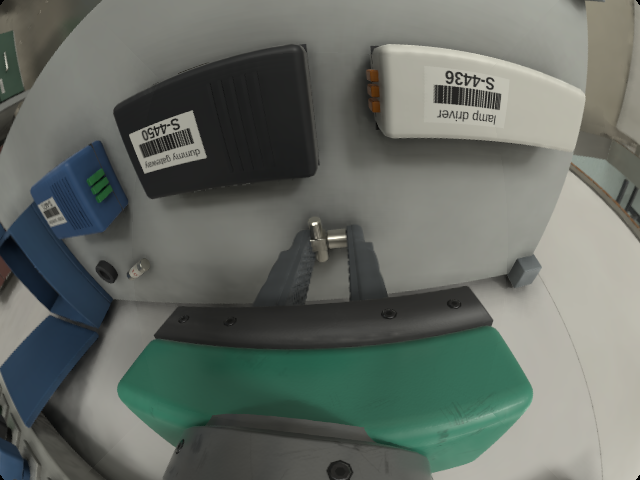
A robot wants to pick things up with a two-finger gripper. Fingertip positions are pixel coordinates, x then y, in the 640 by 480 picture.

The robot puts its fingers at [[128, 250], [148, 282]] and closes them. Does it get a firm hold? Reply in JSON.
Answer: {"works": false, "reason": "blocked"}

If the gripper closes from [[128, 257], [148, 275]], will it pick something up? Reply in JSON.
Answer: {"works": true}

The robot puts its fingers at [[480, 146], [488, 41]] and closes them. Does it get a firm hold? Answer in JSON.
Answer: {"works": true}

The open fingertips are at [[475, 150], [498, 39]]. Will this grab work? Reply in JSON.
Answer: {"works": true}

